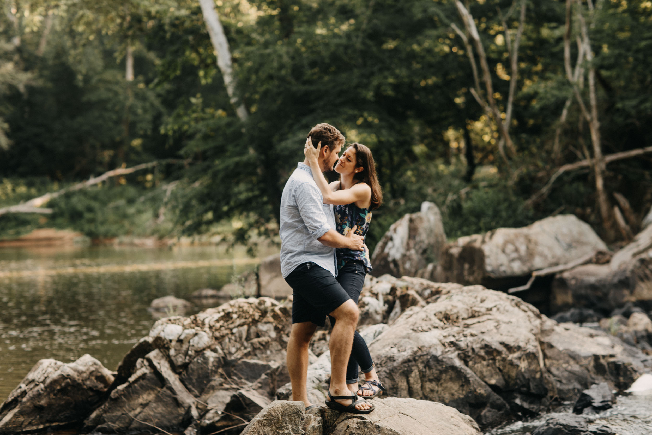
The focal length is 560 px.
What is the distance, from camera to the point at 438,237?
11836 mm

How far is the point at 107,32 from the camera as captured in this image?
18234 millimetres

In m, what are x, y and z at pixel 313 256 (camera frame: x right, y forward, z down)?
(-0.08, 3.45, 0.24)

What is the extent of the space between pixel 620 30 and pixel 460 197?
16.4ft

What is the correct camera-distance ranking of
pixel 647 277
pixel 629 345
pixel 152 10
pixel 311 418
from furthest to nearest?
1. pixel 152 10
2. pixel 647 277
3. pixel 629 345
4. pixel 311 418

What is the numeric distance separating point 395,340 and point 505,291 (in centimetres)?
567

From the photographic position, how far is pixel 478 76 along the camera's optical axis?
15922mm

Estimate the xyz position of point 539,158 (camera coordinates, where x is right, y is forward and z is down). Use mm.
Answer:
(5187, 13547, -1437)

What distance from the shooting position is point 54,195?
18.6 metres

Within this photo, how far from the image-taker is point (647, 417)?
5.06 m

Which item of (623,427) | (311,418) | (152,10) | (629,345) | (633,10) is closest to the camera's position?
(311,418)

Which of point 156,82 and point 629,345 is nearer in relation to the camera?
point 629,345

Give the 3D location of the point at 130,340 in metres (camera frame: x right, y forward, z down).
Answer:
(-2.99, 8.55, 1.89)

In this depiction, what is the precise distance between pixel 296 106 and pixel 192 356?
961cm

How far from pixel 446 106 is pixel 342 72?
374cm

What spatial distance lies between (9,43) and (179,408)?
35.2 meters

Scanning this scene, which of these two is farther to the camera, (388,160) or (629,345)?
(388,160)

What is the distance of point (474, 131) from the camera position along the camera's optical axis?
795 inches

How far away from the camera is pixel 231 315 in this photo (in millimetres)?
6141

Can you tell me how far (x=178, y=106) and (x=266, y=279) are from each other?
301 inches

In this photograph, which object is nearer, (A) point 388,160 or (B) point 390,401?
(B) point 390,401

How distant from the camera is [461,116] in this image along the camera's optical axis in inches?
653

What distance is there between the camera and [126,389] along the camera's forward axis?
209 inches
